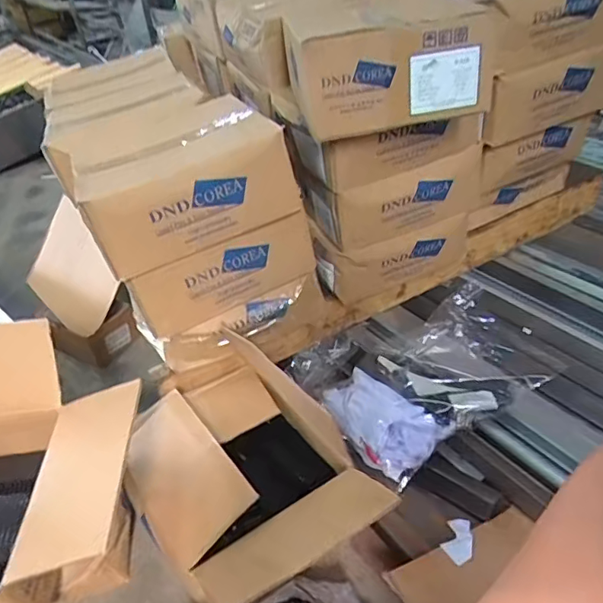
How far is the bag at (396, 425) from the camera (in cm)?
91.0
